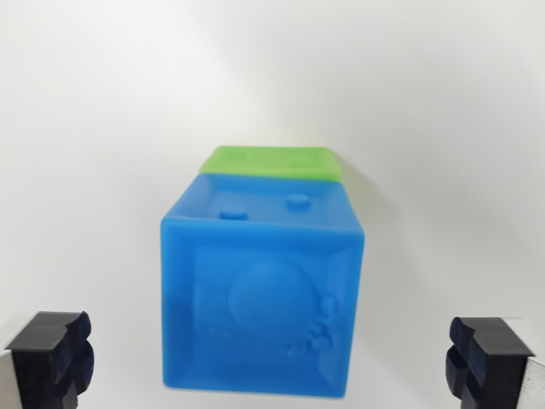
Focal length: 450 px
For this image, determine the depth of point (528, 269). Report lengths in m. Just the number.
0.238
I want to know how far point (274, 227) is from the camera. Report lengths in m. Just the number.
0.121
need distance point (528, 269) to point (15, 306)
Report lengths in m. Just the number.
0.275
